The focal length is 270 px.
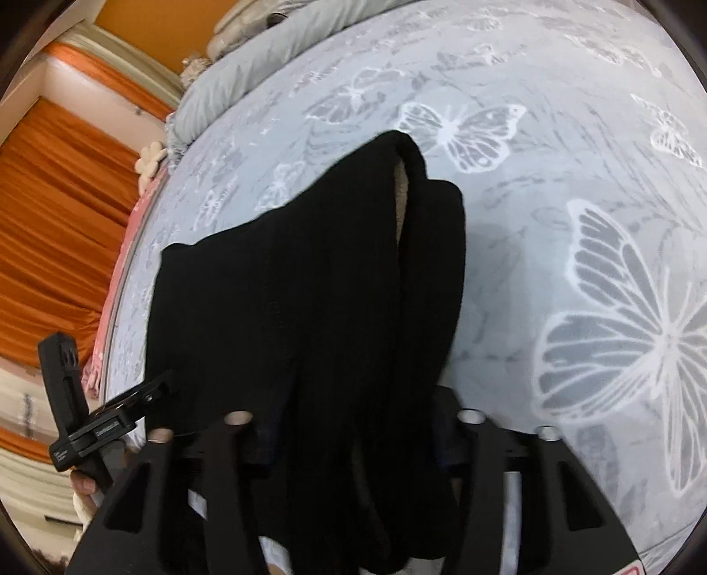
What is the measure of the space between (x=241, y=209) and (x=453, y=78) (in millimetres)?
277

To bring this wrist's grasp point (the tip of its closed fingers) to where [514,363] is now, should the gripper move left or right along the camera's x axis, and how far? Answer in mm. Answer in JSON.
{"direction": "right", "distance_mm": 69}

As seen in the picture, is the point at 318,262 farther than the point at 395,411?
Yes

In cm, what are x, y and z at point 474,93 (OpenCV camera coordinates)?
(10.0, -17.3, 16.8)

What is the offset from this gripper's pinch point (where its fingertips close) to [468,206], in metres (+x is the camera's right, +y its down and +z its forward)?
(0.064, -0.089, 0.013)

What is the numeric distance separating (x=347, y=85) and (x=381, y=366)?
36.3 centimetres

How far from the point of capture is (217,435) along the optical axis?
0.067m

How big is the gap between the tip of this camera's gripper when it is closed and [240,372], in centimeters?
8.5

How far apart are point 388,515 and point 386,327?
0.276ft

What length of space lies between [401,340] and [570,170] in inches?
5.55

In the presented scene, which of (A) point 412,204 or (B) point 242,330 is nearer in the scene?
(A) point 412,204

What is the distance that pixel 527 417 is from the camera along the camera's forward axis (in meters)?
0.093

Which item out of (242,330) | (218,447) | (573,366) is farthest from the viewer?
(242,330)

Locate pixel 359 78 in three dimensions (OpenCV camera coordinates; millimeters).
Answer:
(5, -292, 281)

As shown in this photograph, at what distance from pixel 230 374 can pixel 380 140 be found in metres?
0.170

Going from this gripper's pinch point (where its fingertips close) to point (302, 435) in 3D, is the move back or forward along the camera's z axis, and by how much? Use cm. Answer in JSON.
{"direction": "back", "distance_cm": 2.3}

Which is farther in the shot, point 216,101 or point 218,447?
point 216,101

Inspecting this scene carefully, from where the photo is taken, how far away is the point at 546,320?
0.102 m

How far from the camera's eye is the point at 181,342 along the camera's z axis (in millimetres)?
199

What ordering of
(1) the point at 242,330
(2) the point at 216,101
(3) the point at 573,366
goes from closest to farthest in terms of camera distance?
(3) the point at 573,366, (1) the point at 242,330, (2) the point at 216,101

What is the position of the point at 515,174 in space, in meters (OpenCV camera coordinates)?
(0.095, -0.073, 0.131)

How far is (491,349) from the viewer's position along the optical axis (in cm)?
11.3

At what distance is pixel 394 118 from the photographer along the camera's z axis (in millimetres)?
207

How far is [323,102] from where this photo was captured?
0.300m

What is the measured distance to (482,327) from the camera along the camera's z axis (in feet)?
0.389

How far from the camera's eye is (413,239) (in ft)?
0.384

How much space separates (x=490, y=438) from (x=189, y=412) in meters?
0.209
